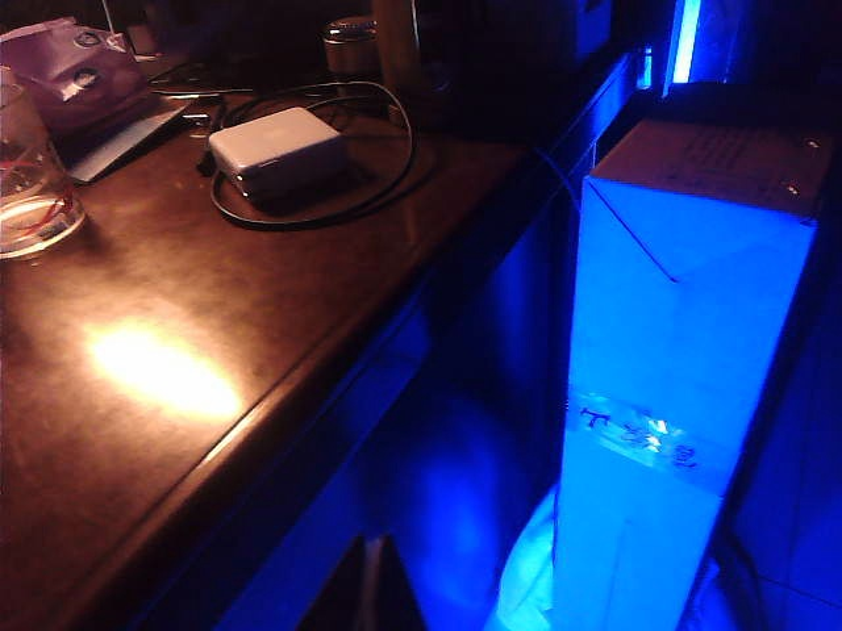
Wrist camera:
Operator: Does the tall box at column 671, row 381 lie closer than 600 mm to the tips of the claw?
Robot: yep
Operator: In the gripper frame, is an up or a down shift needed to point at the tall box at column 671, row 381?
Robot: down
